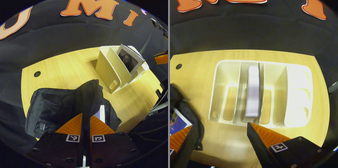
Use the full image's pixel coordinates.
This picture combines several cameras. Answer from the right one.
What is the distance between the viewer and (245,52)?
23.19 inches

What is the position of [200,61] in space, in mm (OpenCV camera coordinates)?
(-343, -172, 563)

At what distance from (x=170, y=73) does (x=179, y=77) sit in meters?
0.13

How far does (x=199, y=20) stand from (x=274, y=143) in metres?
0.53

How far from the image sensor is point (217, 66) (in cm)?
32.1

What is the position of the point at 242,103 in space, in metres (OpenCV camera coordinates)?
(-0.048, 0.097, 0.437)

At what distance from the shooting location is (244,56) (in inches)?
22.57

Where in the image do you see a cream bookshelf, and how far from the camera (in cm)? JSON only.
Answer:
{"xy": [293, 95], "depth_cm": 31.7}

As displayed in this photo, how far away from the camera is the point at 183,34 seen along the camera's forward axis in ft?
1.26

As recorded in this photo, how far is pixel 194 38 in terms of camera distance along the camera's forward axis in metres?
0.44

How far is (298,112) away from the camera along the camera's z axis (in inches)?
11.75

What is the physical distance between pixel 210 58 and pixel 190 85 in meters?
0.24

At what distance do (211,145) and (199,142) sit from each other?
0.06 metres

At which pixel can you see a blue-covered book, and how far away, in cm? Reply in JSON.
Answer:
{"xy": [172, 122], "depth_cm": 31.7}

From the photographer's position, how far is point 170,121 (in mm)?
316

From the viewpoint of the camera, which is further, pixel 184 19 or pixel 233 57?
pixel 233 57

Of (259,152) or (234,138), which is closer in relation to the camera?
(259,152)

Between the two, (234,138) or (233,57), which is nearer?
(234,138)

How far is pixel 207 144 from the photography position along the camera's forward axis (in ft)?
1.09
